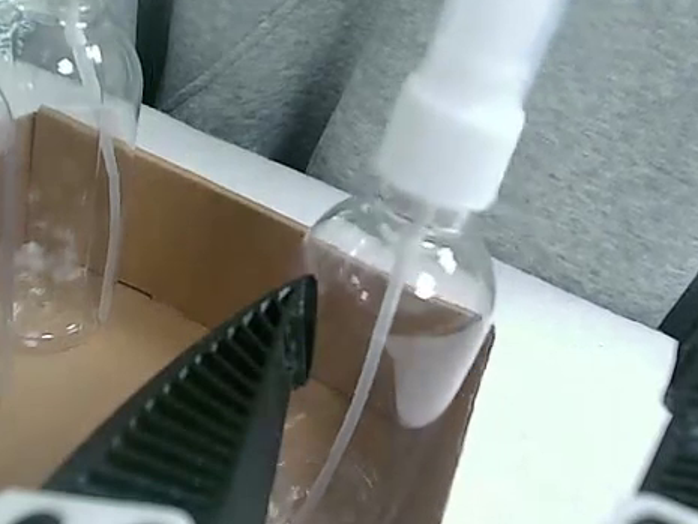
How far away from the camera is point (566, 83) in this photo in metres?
0.27

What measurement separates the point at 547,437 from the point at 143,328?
0.14m

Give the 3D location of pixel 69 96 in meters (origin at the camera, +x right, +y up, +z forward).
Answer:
(-0.065, 0.038, 0.158)

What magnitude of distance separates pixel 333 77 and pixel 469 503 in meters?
0.20

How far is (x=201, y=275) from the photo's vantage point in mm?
214

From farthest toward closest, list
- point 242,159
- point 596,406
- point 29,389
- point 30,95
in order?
point 242,159, point 596,406, point 29,389, point 30,95

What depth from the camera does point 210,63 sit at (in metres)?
0.34

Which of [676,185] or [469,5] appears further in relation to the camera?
[676,185]

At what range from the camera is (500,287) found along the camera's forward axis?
0.998ft

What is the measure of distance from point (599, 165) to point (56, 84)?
209 millimetres

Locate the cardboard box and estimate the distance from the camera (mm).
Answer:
(197, 239), 207 mm

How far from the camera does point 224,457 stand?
9.3cm

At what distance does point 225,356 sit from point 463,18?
65 millimetres

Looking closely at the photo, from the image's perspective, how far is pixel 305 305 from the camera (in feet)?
0.43

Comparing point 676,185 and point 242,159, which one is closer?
point 676,185

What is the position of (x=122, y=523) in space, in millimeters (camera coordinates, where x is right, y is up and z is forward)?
(-24, -28, 75)

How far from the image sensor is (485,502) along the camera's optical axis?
0.21m

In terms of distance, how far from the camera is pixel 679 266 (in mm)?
284

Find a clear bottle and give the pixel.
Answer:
[409,299]
